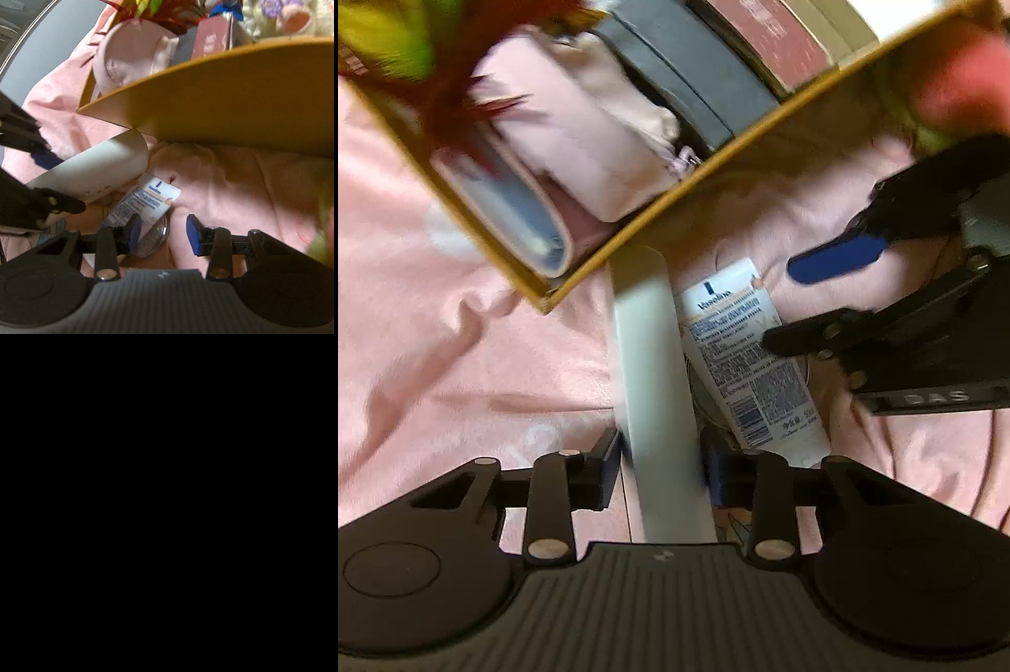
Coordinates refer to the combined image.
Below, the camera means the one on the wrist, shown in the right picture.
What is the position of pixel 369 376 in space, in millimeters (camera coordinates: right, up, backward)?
(-113, -14, -110)

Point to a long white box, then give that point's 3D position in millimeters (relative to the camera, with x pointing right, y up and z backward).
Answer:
[655, 373], at (-6, -13, -136)

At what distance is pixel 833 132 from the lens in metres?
0.183

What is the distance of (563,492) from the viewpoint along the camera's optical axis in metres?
0.079

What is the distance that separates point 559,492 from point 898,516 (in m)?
0.073

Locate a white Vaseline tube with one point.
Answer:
(749,362)

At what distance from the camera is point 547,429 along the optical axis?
132 millimetres

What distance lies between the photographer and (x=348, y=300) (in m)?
0.112

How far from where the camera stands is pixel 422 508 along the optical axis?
0.060 m

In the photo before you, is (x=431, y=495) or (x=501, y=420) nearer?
(x=431, y=495)

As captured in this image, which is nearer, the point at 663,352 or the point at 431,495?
the point at 431,495

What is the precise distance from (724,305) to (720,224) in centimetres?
3.9

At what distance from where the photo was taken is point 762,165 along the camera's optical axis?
17.8 cm

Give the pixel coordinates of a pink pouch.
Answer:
(584, 139)

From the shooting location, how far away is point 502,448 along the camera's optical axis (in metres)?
0.124

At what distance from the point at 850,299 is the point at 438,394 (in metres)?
0.180

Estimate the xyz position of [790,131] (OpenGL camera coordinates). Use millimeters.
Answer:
(64, 111, -182)

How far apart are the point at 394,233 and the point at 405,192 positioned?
0.071ft

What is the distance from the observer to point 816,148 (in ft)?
0.598

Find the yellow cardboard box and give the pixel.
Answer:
(707, 168)
